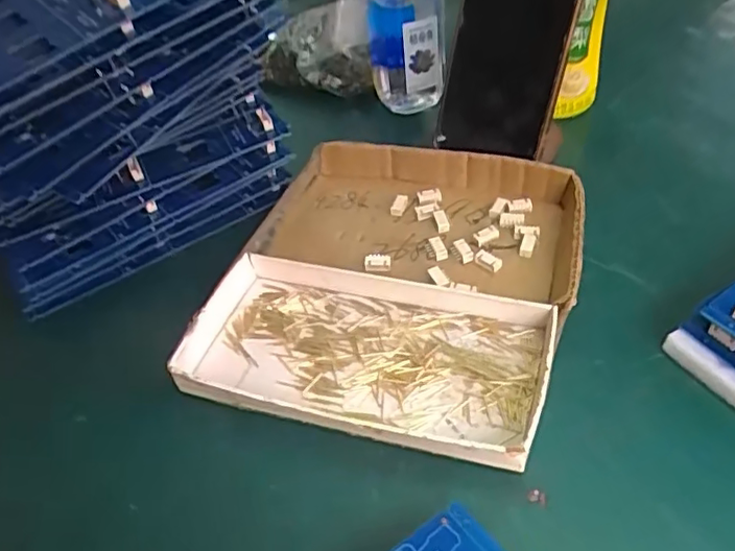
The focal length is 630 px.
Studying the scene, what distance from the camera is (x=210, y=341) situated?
36.9cm

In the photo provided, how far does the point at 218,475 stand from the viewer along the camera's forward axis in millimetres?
319

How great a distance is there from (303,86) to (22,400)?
40.2cm

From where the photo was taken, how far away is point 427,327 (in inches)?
14.23

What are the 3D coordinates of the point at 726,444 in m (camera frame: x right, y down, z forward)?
(0.173, 0.081, 0.291)

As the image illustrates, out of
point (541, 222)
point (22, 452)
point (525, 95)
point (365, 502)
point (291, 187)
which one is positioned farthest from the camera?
point (525, 95)

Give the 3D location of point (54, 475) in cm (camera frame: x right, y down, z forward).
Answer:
(-15.7, 10.1, 32.3)

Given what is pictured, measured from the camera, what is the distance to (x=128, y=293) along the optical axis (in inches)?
16.93

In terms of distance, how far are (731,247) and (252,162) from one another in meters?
0.329

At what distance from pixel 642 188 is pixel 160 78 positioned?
0.316m

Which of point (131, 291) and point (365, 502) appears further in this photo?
point (131, 291)

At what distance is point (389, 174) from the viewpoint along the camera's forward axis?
1.533 ft

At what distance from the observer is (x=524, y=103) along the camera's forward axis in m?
0.529

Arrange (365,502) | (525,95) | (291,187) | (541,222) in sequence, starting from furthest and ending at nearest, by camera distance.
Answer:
(525,95) → (291,187) → (541,222) → (365,502)

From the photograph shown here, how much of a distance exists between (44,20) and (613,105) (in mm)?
403

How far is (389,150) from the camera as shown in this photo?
459mm

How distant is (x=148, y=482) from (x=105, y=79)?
221 millimetres

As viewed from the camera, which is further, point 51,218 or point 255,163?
point 255,163

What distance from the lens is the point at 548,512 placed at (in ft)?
0.910

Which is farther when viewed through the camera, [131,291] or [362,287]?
[131,291]

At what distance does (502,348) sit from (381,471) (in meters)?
0.097

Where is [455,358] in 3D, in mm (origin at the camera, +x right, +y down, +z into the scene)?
(49, 46, 343)

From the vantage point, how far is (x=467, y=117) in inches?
20.49
